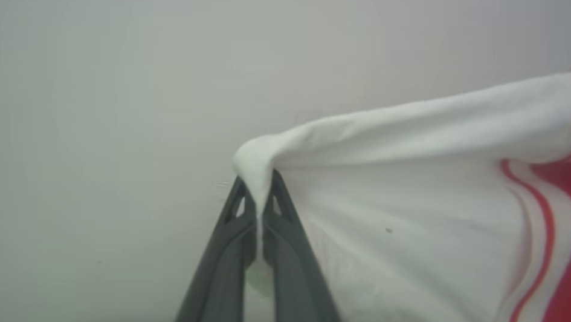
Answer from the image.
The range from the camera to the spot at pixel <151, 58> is 297 millimeters.
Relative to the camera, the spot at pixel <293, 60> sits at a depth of 308 millimeters.
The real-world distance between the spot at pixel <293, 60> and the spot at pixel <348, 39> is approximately 60 millimeters.
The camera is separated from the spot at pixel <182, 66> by 303 millimeters.
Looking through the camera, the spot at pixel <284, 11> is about 289 millimeters away.
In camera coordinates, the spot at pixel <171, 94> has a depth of 310 millimeters.
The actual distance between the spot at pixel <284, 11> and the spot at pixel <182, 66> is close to 118 millimeters.
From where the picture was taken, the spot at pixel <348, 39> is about 305 millimeters away.
